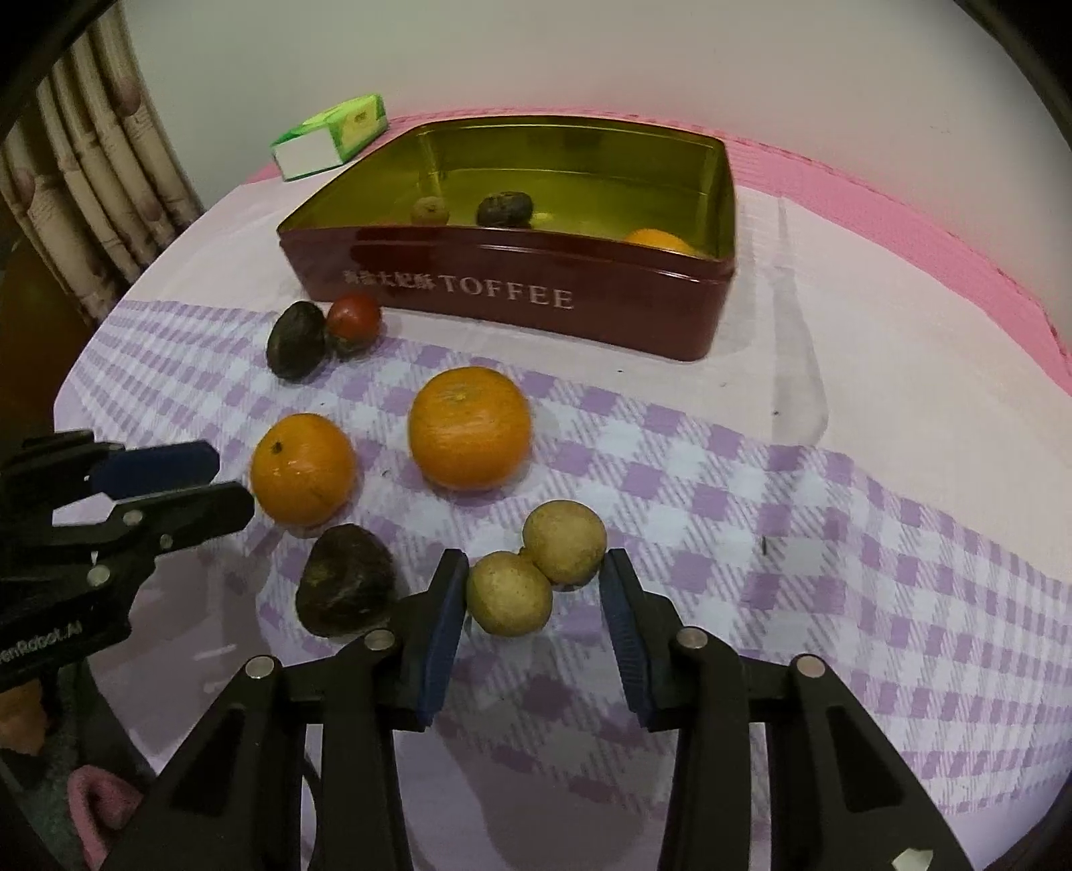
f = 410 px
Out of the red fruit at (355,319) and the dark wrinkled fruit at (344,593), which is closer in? the dark wrinkled fruit
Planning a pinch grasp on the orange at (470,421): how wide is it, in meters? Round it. about 0.04 meters
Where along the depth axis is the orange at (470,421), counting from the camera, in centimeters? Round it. about 12 centimeters
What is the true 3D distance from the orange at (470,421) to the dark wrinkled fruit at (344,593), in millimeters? about 64 millimeters
